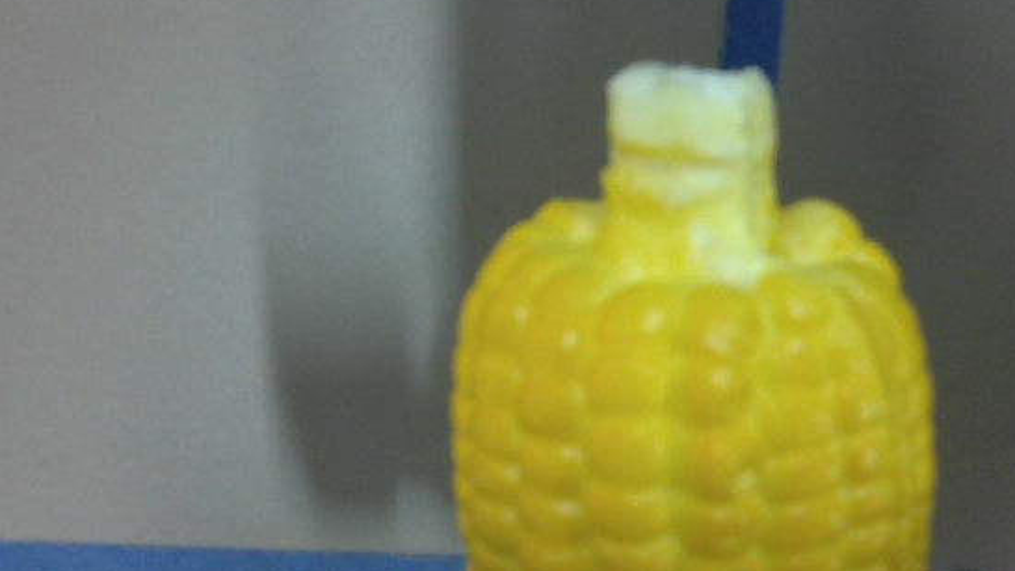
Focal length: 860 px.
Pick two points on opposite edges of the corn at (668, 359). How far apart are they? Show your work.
True size ≈ 5.6 cm
Endpoints: (454, 359), (926, 359)
Size in the image = 926 - 454 = 472 px
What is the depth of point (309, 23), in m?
0.141
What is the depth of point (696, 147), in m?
0.097
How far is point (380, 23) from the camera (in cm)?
14.1
